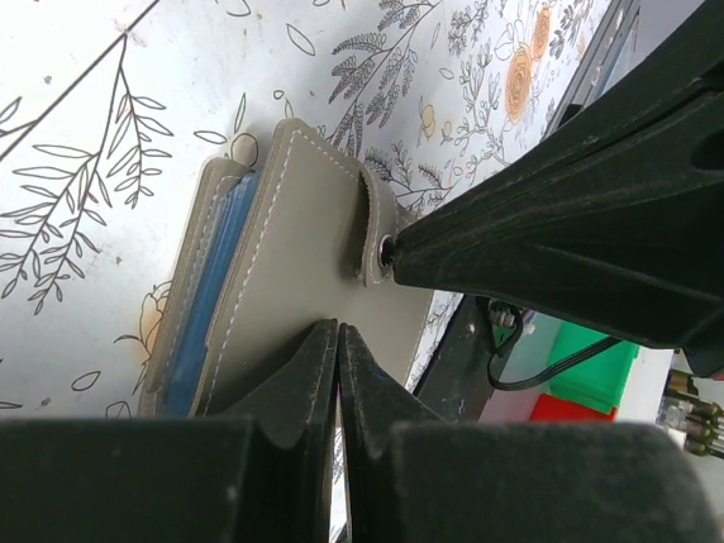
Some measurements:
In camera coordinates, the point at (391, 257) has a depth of 151 millimeters.
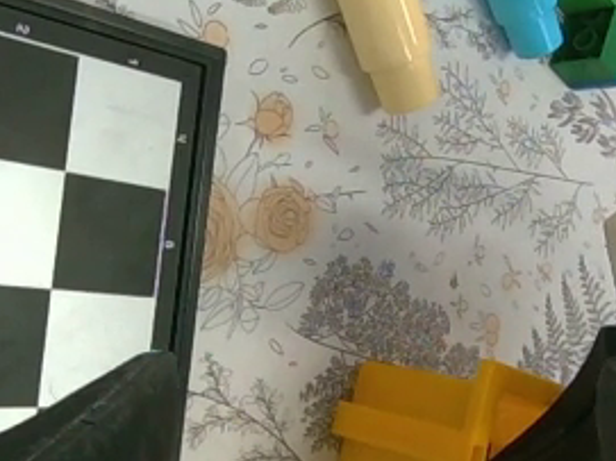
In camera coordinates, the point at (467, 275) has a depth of 427 millimeters.
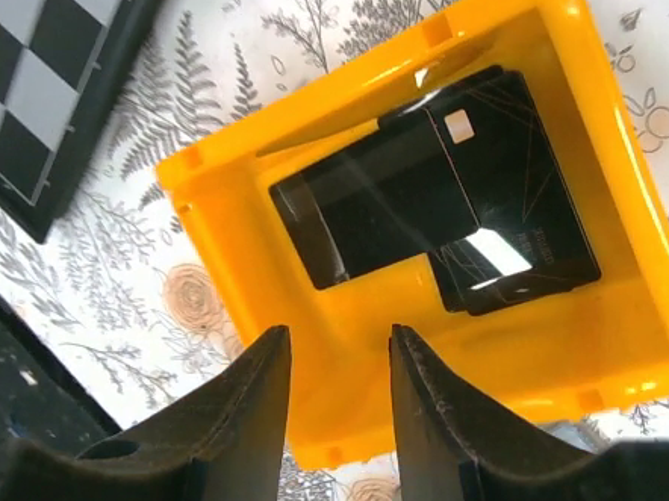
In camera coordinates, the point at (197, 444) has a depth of 77 millimeters.
